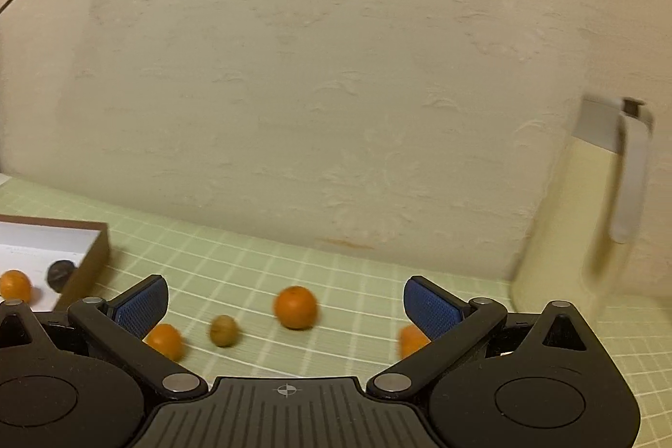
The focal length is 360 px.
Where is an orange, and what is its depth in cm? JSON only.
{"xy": [296, 310], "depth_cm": 32.2}
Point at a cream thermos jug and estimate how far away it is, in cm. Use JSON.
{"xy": [586, 225], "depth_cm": 26.8}
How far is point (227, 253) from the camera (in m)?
0.448
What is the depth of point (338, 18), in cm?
39.6
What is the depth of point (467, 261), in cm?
45.1
